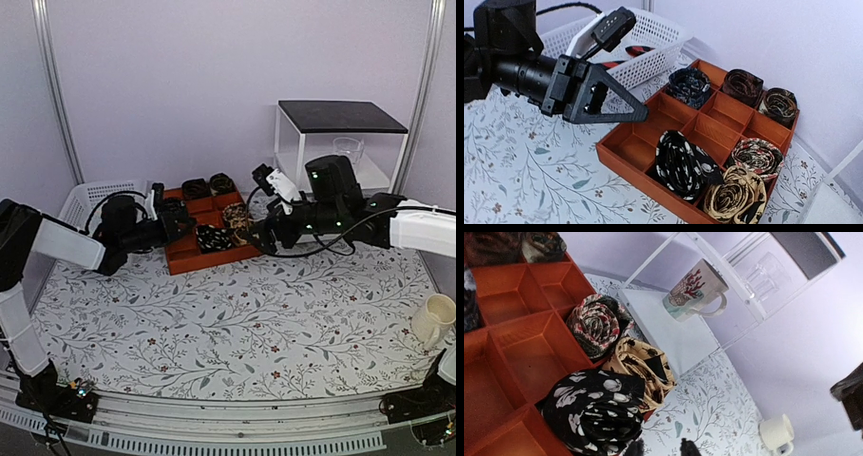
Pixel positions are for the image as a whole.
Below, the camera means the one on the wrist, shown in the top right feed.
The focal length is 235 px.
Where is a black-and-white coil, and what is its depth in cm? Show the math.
Position in the image: (681, 163)
Edge pixels: (657, 147), (706, 186)
Apparent size = sqrt((706 - 657)**2 + (186 - 147)**2) = 63 px
True size ~ 8.8 cm
Distance = focal length * true size / apparent size = 235 * 8.8 / 63 = 32.8 cm
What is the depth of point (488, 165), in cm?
39.2
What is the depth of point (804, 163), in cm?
40.7
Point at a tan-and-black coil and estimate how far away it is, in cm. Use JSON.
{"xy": [738, 200], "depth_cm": 30.0}
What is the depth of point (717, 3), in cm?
48.2
